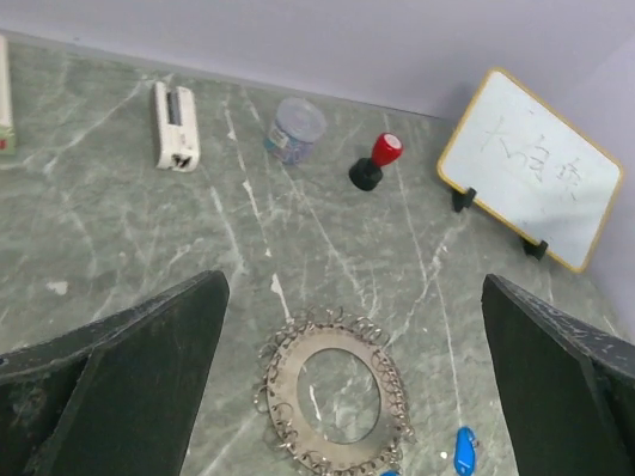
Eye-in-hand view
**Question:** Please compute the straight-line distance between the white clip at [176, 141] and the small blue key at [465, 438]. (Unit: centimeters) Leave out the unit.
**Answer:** 40.9

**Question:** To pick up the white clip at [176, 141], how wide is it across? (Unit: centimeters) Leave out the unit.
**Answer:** 3.8

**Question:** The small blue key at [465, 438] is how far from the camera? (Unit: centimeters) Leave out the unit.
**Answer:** 46.6

